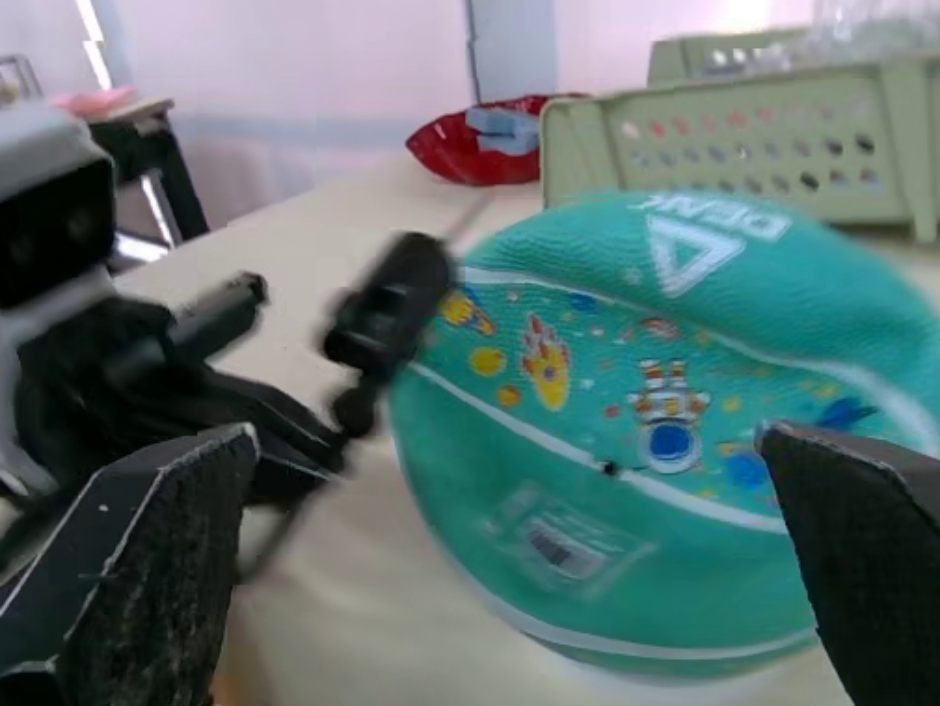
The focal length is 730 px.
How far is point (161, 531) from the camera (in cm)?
7.3
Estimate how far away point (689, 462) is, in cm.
23.3
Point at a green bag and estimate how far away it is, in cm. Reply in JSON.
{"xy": [615, 345], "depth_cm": 25.0}
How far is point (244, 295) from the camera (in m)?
0.253
